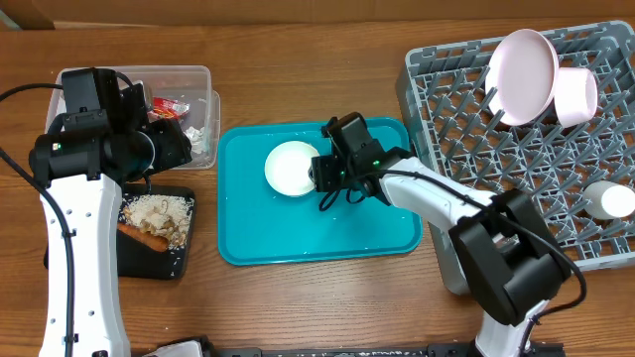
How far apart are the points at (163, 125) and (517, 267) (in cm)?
48.1
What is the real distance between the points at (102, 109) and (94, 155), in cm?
8.3
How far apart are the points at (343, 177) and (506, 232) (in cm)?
32.7
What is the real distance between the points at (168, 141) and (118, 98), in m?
0.099
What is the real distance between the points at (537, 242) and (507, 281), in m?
0.054
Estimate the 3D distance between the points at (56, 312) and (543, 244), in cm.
48.1
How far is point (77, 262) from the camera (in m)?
0.413
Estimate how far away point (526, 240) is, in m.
0.514
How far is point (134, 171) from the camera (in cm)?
59.1
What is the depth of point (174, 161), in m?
0.630
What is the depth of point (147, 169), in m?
0.616
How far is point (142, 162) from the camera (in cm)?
58.5
